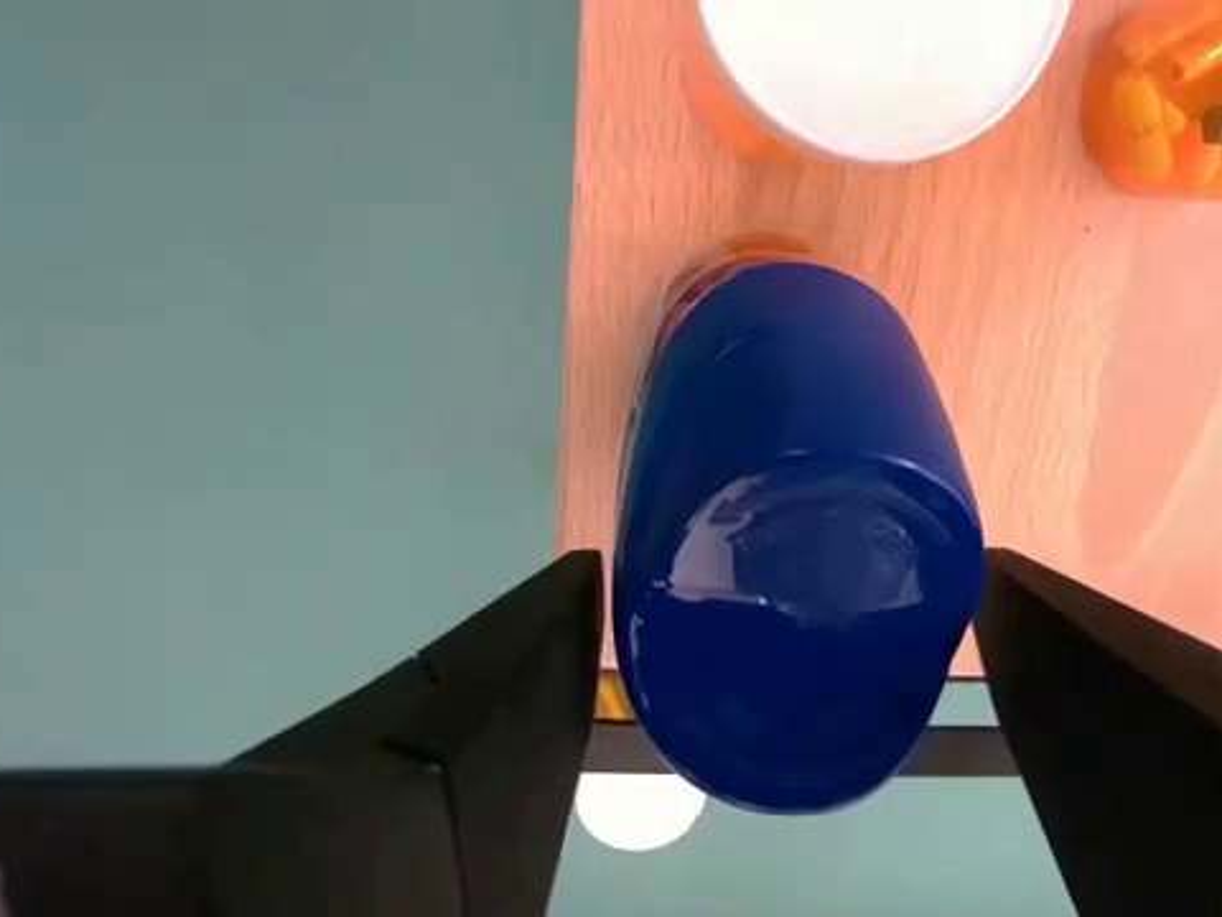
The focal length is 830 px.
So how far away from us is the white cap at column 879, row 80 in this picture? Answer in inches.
3.8 inches
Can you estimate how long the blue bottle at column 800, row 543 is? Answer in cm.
7.9 centimetres
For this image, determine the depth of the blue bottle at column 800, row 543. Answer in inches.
3.6 inches
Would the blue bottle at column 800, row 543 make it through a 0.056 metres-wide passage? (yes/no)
Yes
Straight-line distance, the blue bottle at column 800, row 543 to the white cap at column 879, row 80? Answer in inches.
2.2 inches
